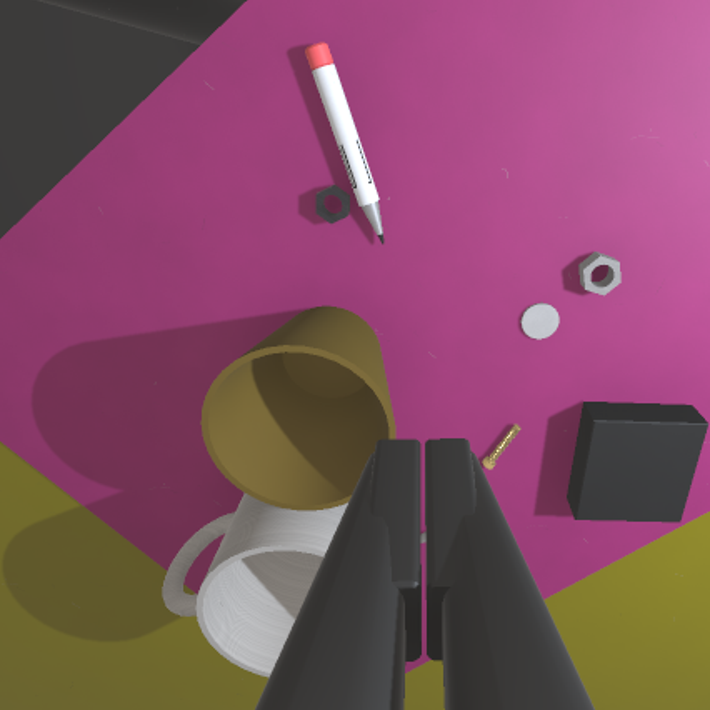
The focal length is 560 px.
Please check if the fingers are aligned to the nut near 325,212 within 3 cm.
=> No.
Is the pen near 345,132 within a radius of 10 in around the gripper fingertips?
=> Yes.
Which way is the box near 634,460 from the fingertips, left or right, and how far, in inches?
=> 4.9 in right.
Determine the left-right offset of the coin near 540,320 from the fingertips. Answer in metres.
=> 0.067 m right.
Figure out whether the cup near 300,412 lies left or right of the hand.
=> Left.
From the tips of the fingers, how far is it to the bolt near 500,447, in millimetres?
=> 248 mm.
